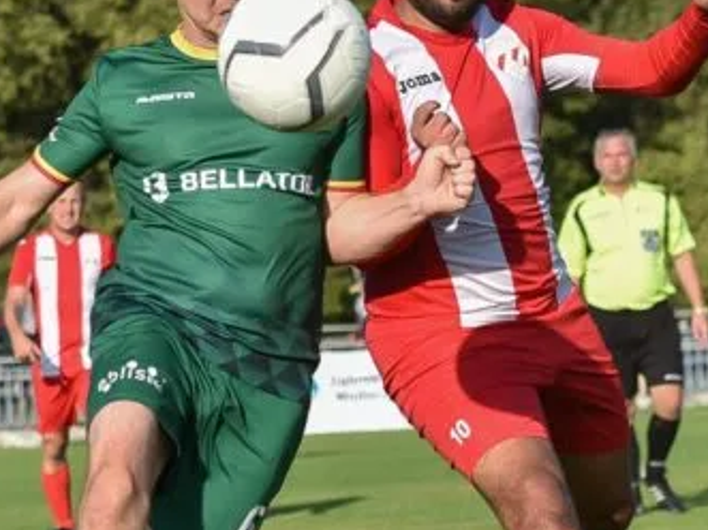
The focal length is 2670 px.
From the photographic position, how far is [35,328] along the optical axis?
18288 millimetres

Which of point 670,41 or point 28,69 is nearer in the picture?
point 670,41

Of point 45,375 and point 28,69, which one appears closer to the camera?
point 45,375

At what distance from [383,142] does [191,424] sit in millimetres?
1289

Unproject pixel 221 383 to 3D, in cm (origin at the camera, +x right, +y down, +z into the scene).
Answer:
(-34, 31, 695)

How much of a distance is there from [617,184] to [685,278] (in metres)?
0.83

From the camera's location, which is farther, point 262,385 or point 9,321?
point 9,321

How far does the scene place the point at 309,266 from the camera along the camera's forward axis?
7116 mm

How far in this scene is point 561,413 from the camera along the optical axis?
819 cm

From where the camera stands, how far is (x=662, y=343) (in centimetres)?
1853

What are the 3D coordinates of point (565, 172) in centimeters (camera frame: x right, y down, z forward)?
(471, -207, 5956)

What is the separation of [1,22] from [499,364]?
50058 millimetres

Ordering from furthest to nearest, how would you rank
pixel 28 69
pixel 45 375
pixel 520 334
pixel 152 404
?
pixel 28 69, pixel 45 375, pixel 520 334, pixel 152 404

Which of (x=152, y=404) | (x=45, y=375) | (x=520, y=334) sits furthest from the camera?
(x=45, y=375)

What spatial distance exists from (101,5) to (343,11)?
50.3 m

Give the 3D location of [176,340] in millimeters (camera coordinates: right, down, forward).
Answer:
(-460, 197, 6930)

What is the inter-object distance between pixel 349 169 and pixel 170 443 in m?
0.98

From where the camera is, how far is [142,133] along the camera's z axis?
23.4 feet

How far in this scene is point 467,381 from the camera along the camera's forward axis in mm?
7744

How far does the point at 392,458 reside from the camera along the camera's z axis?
91.7 feet

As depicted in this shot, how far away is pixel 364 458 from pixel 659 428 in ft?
30.8

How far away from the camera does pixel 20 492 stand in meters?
24.0

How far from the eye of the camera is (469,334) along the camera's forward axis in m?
7.93
